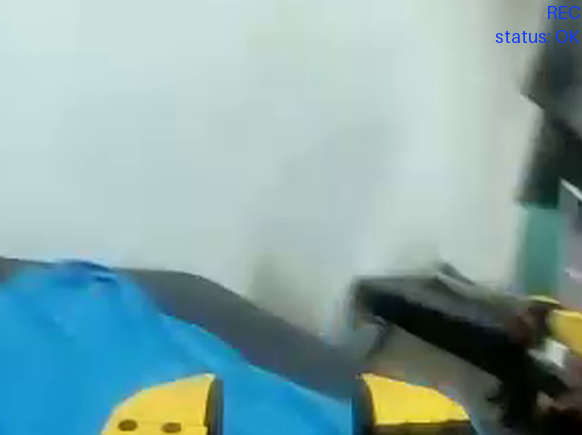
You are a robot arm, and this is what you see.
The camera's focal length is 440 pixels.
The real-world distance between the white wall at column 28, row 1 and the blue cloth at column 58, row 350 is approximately 16.7 in.
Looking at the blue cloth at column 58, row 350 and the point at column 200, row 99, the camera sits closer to the blue cloth at column 58, row 350.
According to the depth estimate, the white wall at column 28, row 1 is 16.9 in from the camera.
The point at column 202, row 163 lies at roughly 29.5 in from the camera.
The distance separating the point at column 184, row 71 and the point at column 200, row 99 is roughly 2.4 in.
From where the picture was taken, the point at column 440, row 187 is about 64.0 in away.
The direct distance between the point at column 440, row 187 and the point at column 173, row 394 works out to 65.1 in.
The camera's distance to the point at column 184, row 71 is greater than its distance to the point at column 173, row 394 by 22.1 in.
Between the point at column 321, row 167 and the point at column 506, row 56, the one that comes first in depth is the point at column 321, row 167.
